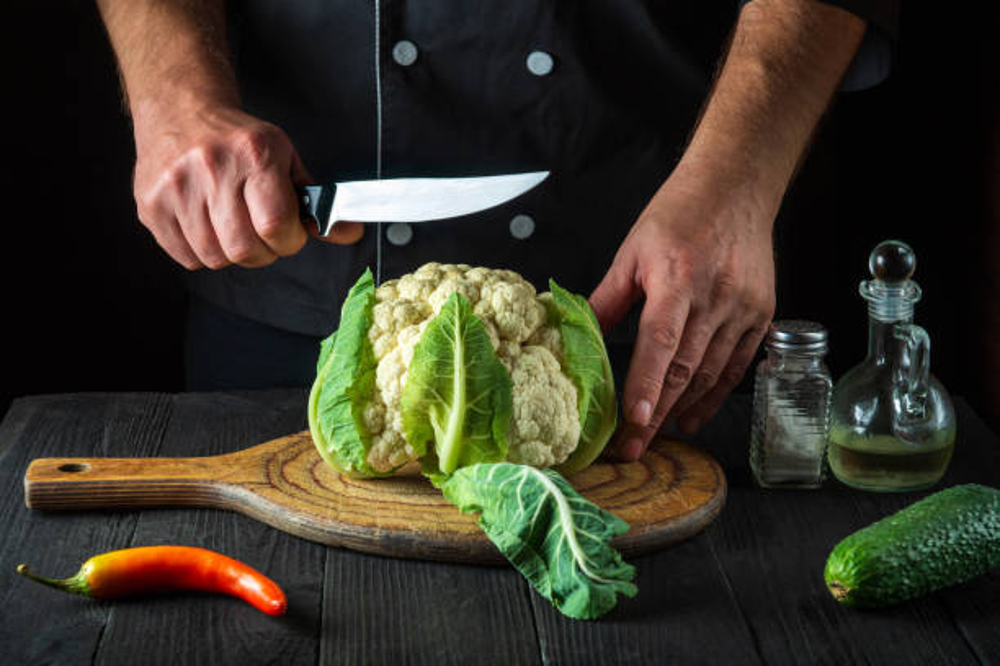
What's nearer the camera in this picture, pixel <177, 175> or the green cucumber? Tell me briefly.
the green cucumber

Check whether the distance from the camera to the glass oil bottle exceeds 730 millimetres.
Yes

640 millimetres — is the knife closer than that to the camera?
No

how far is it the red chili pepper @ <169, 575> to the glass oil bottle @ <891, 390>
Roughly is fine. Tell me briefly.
That's roughly 454 millimetres.

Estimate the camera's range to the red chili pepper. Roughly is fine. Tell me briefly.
About 890 millimetres from the camera.

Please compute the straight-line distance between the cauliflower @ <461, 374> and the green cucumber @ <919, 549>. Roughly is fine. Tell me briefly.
Close to 279 millimetres.

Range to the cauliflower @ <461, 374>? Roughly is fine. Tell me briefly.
It's about 959 millimetres away.

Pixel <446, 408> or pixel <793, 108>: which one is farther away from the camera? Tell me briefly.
The more distant is pixel <793, 108>.

